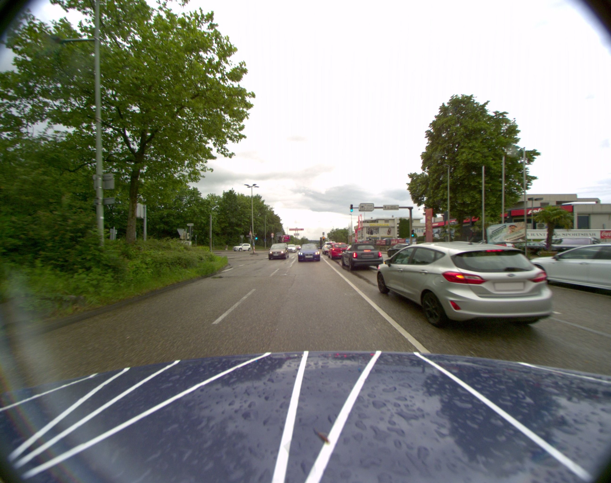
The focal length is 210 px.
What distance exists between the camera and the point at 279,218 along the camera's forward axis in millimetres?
77572

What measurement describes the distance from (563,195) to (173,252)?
59703 mm

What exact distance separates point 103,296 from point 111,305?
0.33m

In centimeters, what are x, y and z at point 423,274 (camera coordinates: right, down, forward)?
(225, 58, 414)

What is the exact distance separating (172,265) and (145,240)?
287 cm

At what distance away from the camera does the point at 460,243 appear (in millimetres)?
26221

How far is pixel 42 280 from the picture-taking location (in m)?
4.74

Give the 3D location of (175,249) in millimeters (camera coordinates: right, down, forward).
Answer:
(-6989, 308, 11442)

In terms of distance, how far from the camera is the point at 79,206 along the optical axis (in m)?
7.20

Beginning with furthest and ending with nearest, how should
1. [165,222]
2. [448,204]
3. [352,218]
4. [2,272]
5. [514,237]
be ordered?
1. [352,218]
2. [165,222]
3. [448,204]
4. [514,237]
5. [2,272]

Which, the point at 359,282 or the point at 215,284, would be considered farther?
the point at 215,284

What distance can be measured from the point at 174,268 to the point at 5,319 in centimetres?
541

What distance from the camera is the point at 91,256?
5759mm

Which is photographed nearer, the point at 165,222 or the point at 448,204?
the point at 448,204

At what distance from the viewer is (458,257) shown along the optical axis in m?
3.62

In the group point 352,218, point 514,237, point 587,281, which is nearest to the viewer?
point 587,281

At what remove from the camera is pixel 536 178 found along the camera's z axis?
21.0m

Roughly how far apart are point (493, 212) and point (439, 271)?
83.7 ft

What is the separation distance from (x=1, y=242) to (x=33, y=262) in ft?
2.31

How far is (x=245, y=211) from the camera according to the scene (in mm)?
59559

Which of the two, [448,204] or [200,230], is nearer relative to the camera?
[448,204]

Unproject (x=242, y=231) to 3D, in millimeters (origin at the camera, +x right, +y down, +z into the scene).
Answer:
(-16997, -3290, 57148)

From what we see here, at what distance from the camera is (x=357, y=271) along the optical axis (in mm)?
11491
